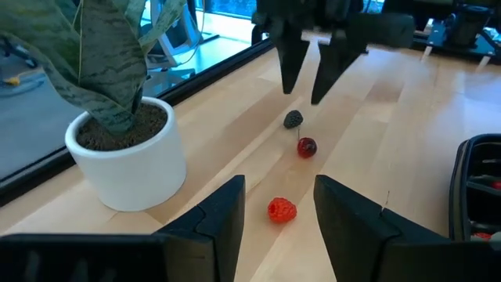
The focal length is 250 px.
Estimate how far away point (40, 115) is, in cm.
173.1
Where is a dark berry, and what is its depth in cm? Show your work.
Position in the image: (293, 118)
Edge pixels: (283, 124), (301, 115)
Size in pixels = √((301 - 283)² + (124 - 115)²) = 20 px
Actual size ≈ 2.9 cm
Distance = focal length · actual size / size in pixels = 250 · 2.9 / 20 = 36.2 cm
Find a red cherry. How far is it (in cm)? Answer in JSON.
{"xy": [306, 146], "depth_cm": 29.7}
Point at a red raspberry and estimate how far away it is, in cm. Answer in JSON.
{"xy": [282, 209], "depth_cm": 23.0}
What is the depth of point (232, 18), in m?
3.511
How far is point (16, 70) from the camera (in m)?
2.217
